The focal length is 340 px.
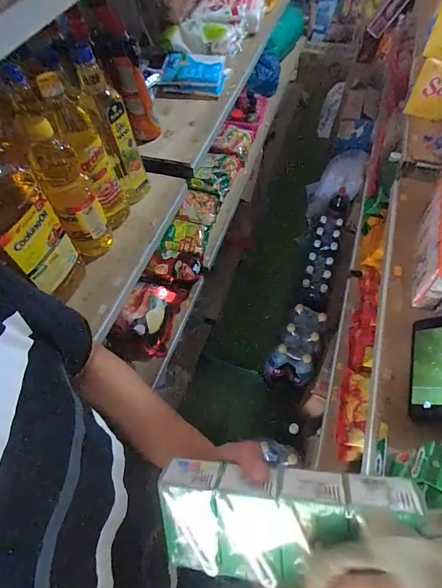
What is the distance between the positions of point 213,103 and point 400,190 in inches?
22.56

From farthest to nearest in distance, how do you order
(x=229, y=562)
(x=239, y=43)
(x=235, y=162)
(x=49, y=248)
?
1. (x=235, y=162)
2. (x=239, y=43)
3. (x=49, y=248)
4. (x=229, y=562)

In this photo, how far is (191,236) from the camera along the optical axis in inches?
49.02

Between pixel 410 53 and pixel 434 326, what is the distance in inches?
65.77

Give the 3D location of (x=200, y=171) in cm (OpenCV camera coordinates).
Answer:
(-7.8, -46.3, 127.8)

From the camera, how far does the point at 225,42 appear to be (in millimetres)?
1126

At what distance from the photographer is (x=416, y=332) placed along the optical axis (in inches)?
22.27

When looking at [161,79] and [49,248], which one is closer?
[49,248]

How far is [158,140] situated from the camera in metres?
0.875

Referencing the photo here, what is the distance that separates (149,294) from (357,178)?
4.437 ft

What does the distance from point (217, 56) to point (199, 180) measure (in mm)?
390

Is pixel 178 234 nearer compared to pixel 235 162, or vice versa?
pixel 178 234

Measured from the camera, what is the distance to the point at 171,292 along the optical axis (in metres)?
1.061

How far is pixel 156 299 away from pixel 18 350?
0.767 meters

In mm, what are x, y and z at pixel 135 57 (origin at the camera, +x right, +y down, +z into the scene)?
(-194, -536, 766)

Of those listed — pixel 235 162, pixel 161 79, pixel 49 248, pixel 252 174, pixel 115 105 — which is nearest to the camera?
pixel 49 248

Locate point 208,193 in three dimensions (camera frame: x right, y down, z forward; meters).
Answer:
(-0.048, -0.383, 1.288)

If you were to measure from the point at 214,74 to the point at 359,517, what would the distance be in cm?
110.2

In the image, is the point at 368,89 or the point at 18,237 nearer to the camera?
the point at 18,237

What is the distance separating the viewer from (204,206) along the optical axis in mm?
1259

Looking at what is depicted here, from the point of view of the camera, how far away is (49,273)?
0.563m

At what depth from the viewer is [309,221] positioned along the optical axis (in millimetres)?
1729

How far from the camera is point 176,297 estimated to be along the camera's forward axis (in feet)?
3.553
